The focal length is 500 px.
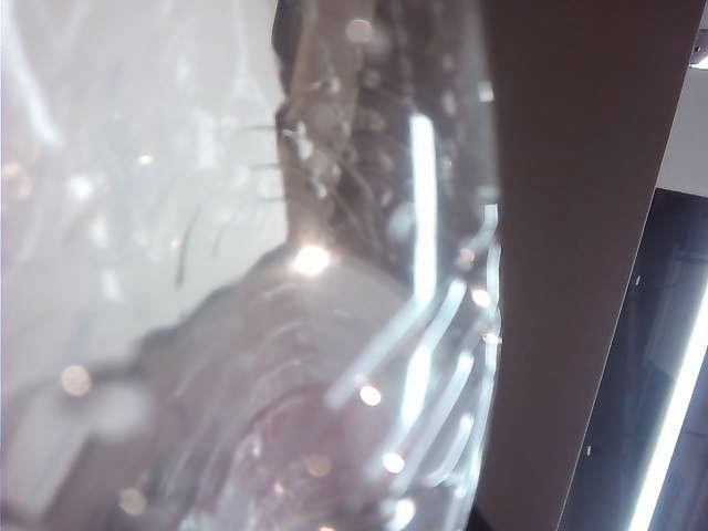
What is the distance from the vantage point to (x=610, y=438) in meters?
2.586

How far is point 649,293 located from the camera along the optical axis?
2402mm

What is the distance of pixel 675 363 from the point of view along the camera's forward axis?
238.4 cm

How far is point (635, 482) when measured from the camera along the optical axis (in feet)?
8.387

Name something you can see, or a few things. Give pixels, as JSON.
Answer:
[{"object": "clear bottle", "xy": [332, 332]}]

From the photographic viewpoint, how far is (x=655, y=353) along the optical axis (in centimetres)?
242.5

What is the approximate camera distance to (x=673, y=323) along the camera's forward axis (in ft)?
7.764

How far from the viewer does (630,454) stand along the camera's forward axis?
2549 millimetres

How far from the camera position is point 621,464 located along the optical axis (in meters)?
2.578
